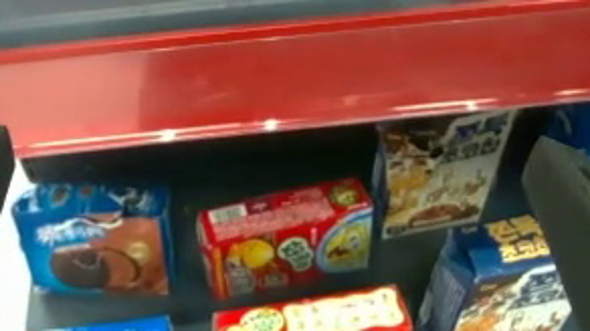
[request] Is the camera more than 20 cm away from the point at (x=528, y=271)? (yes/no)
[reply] Yes.
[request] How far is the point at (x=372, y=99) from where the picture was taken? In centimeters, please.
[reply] 24.9
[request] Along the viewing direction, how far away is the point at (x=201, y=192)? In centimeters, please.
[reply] 62.2
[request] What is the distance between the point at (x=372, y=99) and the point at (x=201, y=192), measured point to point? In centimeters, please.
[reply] 39.5
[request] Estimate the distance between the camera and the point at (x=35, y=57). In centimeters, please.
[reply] 21.9
